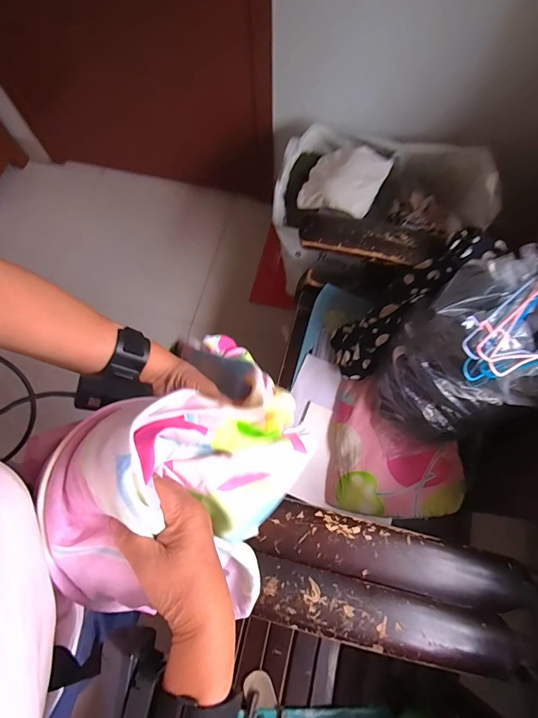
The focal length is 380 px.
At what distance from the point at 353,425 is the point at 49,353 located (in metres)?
0.673

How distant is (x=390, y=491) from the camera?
0.841 metres

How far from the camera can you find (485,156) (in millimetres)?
990

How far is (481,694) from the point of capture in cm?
73.4

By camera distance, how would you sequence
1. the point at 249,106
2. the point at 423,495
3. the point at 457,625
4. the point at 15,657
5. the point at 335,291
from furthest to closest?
the point at 249,106 → the point at 335,291 → the point at 423,495 → the point at 457,625 → the point at 15,657

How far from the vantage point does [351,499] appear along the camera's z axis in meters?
0.833

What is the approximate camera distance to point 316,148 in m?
1.048

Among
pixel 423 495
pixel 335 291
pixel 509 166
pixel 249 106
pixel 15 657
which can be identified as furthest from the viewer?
pixel 249 106

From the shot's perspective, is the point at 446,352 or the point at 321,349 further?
the point at 321,349

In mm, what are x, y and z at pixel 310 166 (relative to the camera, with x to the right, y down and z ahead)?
(116, -535, 1055)

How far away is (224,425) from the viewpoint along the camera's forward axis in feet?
1.146

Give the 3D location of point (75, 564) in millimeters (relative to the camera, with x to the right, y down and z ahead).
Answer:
(-156, 166, 306)

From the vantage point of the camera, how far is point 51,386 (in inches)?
24.49

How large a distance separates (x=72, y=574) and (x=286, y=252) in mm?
896

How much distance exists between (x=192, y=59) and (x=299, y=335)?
1034 millimetres

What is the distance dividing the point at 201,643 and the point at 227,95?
1.631 meters

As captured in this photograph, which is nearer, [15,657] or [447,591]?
[15,657]

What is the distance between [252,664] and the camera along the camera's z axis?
0.763 metres

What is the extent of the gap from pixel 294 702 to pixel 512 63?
5.331 ft

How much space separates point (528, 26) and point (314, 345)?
96.4cm

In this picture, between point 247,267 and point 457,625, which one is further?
point 247,267

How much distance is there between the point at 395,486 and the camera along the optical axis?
0.839 metres

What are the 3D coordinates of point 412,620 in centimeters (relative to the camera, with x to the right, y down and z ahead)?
(22.7, 41.5, 60.3)
